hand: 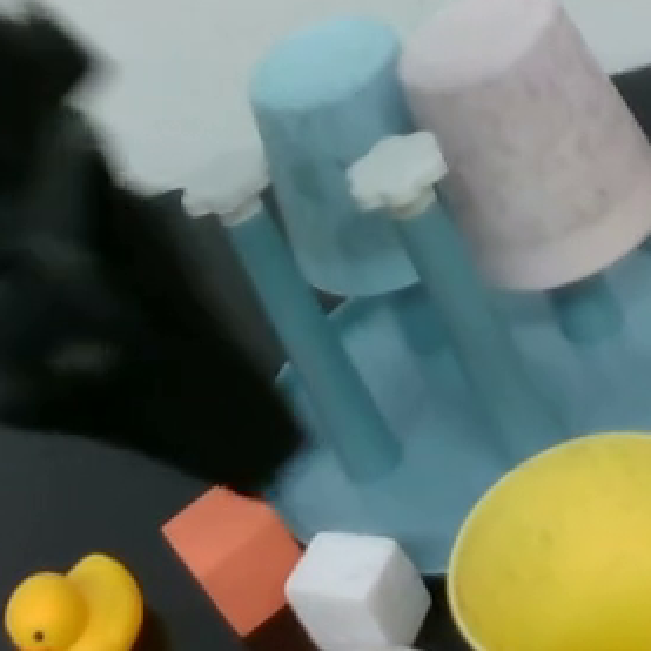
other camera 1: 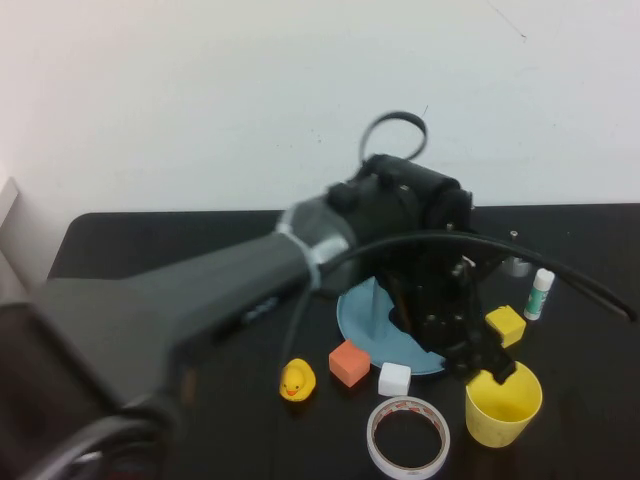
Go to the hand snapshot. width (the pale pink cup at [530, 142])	59 mm
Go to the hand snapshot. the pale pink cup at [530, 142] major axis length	94 mm
